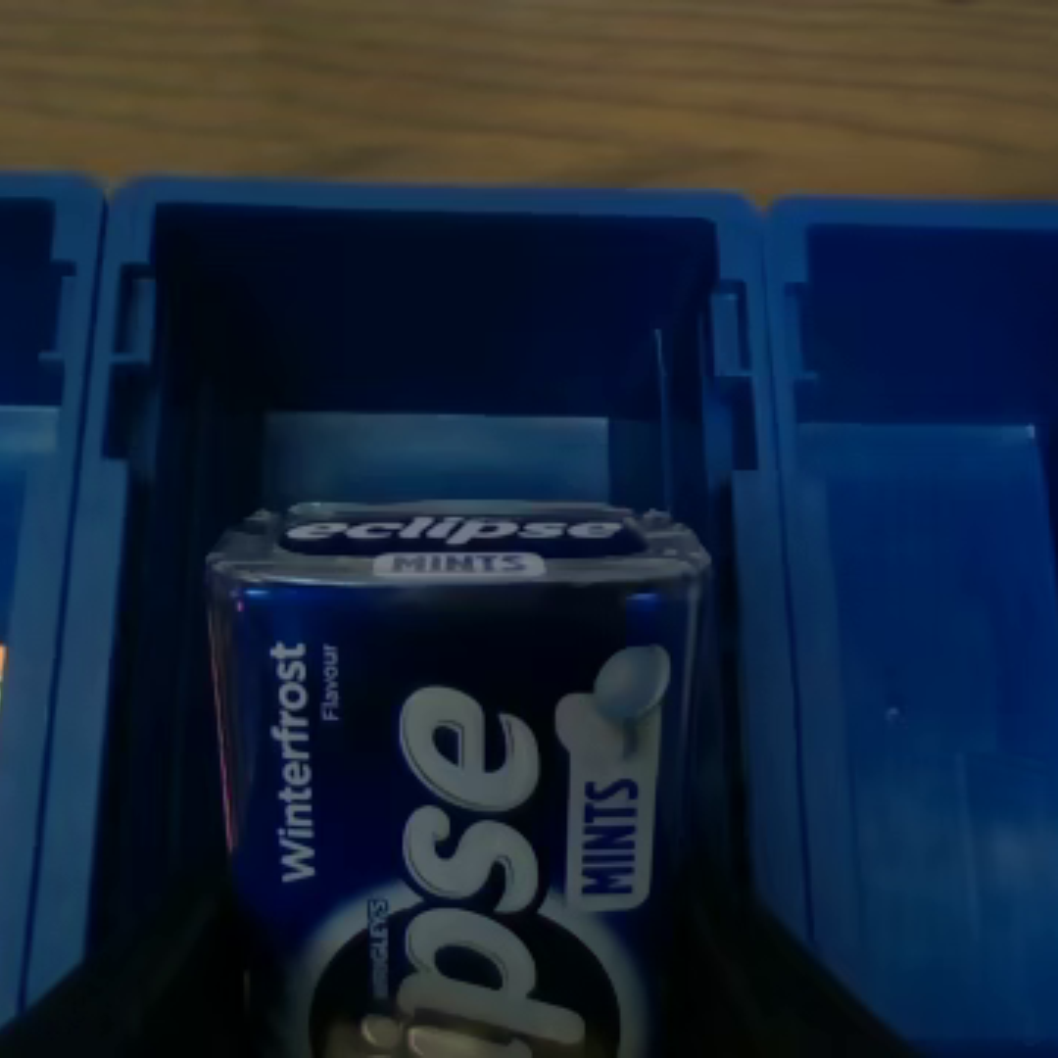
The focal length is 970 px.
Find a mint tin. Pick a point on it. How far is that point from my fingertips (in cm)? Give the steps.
Where the fingertips would meet: at (481, 834), depth ≈ 9.9 cm
Mint tin: at (462, 768), depth ≈ 7.1 cm
Ahead = object depth − fingertip depth = 7.1 − 9.9 = -2.8 cm
Right of the fingertips ≈ -0.2 cm
Down from the fingertips ≈ -1.4 cm
Distance = √(ahead² + right² + down²) = √((-2.8)² + (-0.2)² + (-1.4)²) = 3.1 cm
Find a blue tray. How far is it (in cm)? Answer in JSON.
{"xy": [107, 442], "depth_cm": 13.7}
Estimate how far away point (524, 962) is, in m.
0.074
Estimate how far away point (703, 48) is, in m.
0.258
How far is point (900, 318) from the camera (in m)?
0.177
